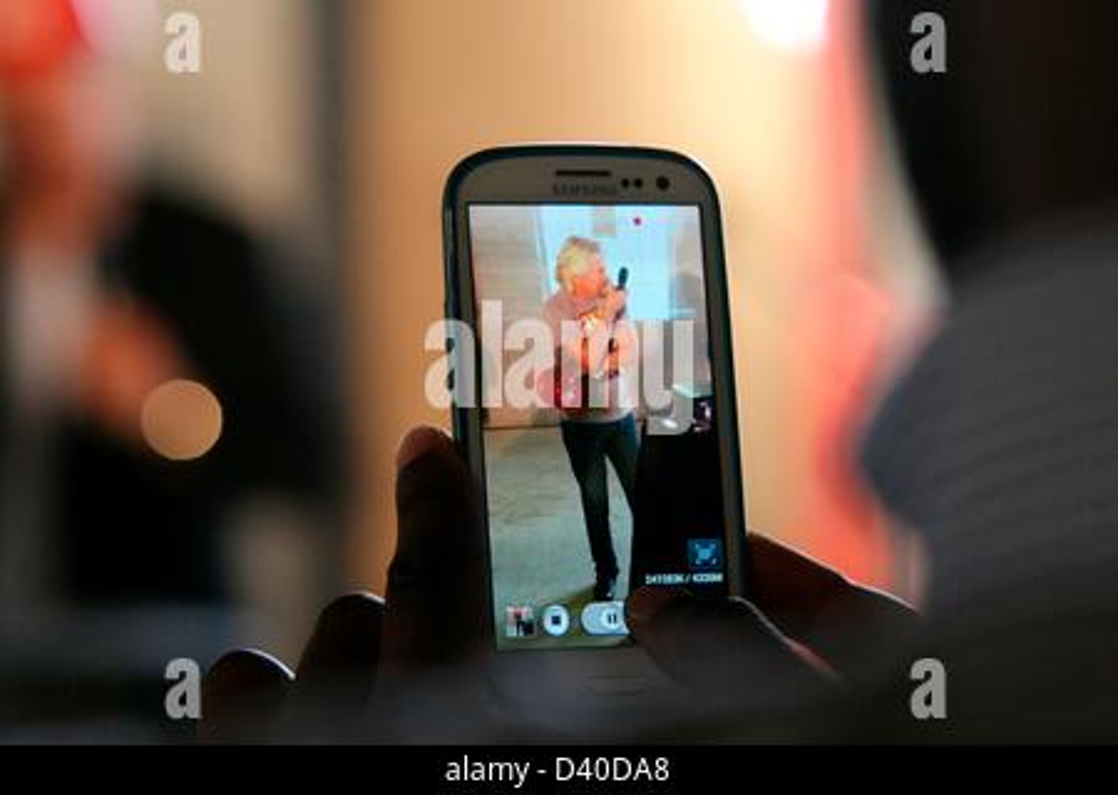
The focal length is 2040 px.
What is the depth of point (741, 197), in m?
0.497
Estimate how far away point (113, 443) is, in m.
0.485
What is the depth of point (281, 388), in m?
0.487
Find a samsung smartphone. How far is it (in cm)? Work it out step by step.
Position in the image: (595, 398)
Opposite edges: (575, 145), (609, 696)
Size in the image = √((609 − 575)² + (696 − 145)²) = 552 px
Physical size ≈ 13.3 cm
Depth = focal length × physical size / size in the image = 2040 × 13.3 / 552 = 49.2 cm
